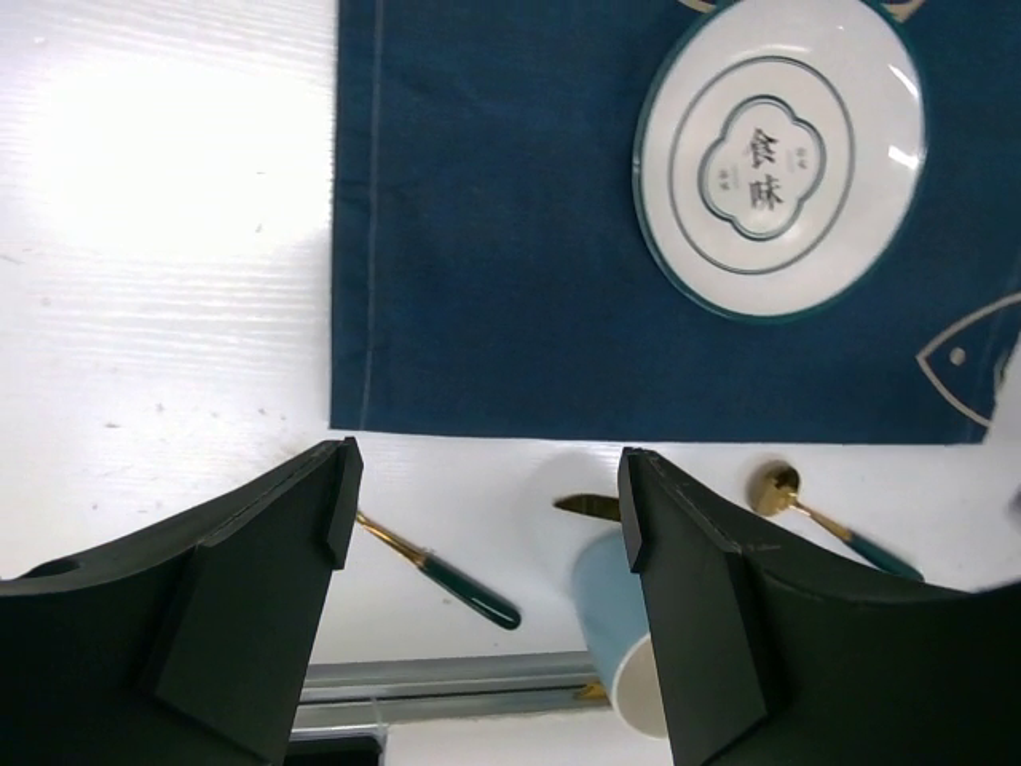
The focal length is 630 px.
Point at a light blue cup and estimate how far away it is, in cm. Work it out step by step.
Position in the image: (603, 586)
Edge pixels: (593, 543), (649, 736)
Size in pixels = sqrt((649 - 593)^2 + (736 - 543)^2) = 201 px
Physical size ≈ 11.7 cm
Distance from the camera = focal length * physical size / size in pixels = 630 * 11.7 / 201 = 36.7 cm
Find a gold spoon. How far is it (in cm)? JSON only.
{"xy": [774, 490], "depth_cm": 42.4}
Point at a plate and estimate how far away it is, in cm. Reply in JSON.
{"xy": [782, 139], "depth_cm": 35.3}
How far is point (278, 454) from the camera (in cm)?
35.3
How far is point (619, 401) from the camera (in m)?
0.384
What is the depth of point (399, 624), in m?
0.405
